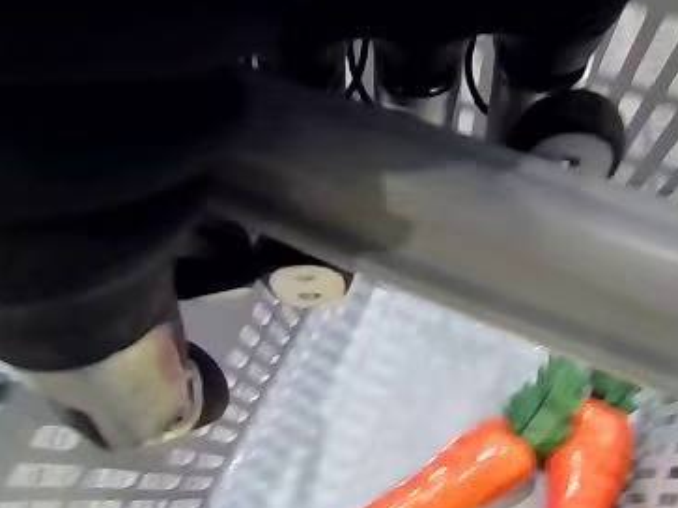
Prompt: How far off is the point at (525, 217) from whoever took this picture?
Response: It's roughly 7.4 cm from the lens.

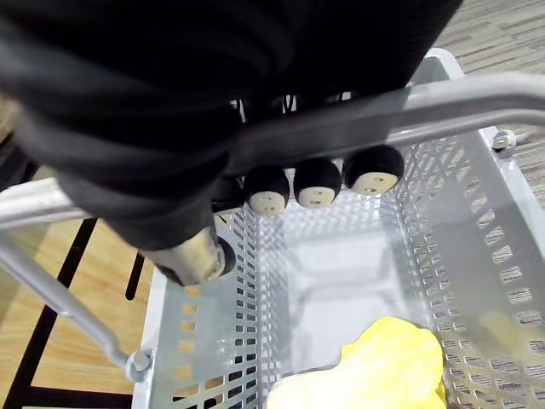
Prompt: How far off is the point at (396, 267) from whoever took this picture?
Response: It's roughly 32.8 cm from the lens.

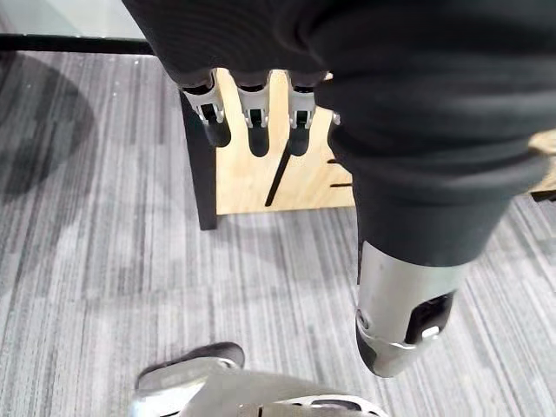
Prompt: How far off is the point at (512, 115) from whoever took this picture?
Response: It's roughly 5.0 cm from the lens.

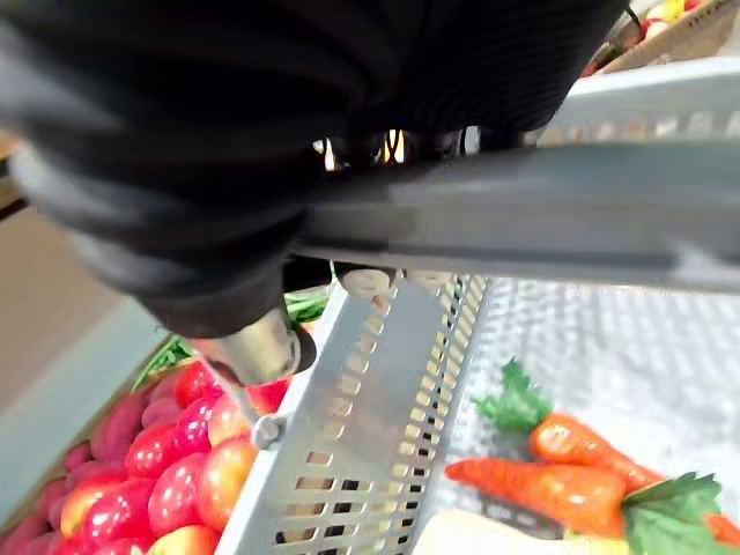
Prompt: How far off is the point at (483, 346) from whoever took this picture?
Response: It's roughly 32.1 cm from the lens.

